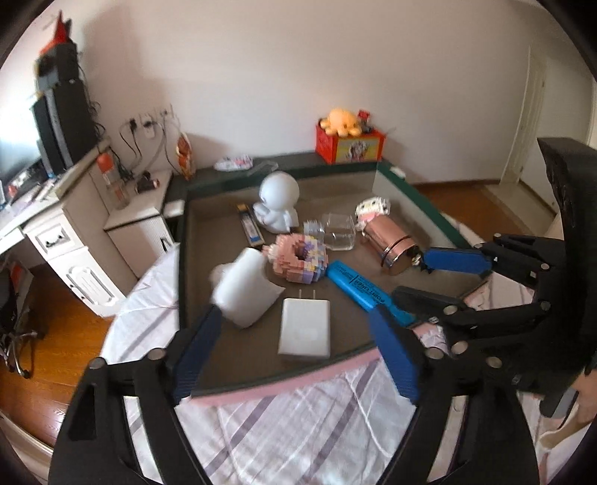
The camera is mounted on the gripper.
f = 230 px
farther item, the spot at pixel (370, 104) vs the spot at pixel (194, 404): The spot at pixel (370, 104).
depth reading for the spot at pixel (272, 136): 1.11 m.
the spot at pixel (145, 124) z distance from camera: 0.81 m.
